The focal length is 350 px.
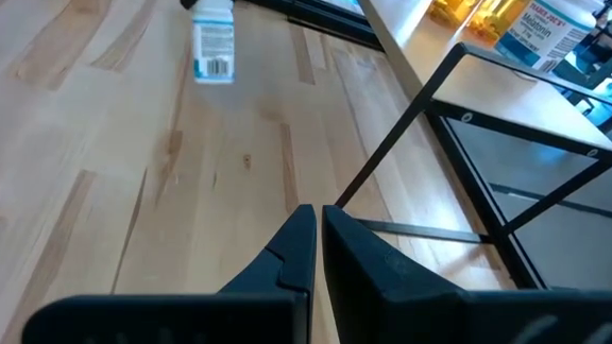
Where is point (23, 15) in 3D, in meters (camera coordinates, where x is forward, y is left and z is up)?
(0.336, 0.286, 0.159)

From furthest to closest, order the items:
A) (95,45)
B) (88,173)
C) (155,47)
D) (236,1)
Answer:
(236,1) → (155,47) → (95,45) → (88,173)

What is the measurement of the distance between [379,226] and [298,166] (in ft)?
0.32

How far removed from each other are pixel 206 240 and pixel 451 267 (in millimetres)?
229

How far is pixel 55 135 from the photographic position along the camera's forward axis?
261 millimetres

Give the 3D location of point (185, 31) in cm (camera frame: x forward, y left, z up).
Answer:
(43.0, 15.3, 17.8)

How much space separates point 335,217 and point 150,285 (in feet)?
0.57

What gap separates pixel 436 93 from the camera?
21.8 cm

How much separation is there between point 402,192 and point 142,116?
272 mm

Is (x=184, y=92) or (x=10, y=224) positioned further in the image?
(x=184, y=92)

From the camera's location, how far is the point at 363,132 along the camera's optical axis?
1.415 ft

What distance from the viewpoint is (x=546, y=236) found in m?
0.46

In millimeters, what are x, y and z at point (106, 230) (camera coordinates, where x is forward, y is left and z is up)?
(229, 135, -40)

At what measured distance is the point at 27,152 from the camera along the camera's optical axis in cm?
24.3

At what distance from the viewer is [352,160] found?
15.15 inches

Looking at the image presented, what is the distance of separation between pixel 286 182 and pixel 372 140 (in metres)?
0.15

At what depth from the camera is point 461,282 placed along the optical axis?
326 mm

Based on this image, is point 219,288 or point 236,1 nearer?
point 219,288

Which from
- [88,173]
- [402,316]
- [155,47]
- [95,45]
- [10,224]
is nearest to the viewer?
[402,316]

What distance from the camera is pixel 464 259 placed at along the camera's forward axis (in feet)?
1.15

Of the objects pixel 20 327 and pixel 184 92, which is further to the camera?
pixel 184 92

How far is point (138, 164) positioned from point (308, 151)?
0.17 meters

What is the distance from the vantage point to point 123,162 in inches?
10.59
